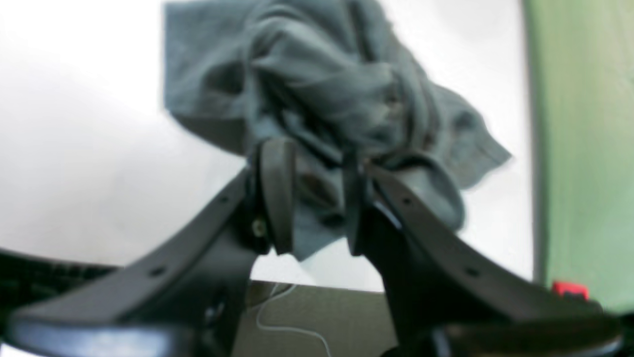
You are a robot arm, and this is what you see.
Seen from the camera, point [340, 278] lies at a depth of 0.202 m.
From the lens, point [232, 147] is about 0.203 m away.
Comparing point [617, 36] with point [46, 218], the nearer to the camera is point [46, 218].
The distance separating point [16, 185] and point [617, 36] is roughly 0.533 m.
distance from point [72, 47] to point [340, 278] is roughly 0.265 m
By my estimate, point [72, 47] is 0.204 m from the camera.
